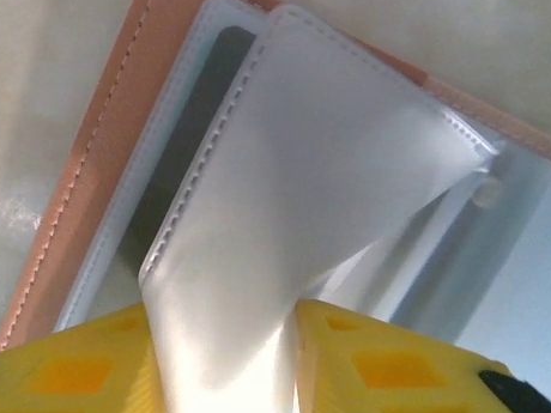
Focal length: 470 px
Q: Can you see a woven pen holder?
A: Nope
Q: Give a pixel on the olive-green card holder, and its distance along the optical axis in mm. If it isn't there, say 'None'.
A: None
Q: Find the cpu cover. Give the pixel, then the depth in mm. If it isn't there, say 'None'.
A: None
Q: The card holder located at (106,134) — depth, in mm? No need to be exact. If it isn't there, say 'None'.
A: 99
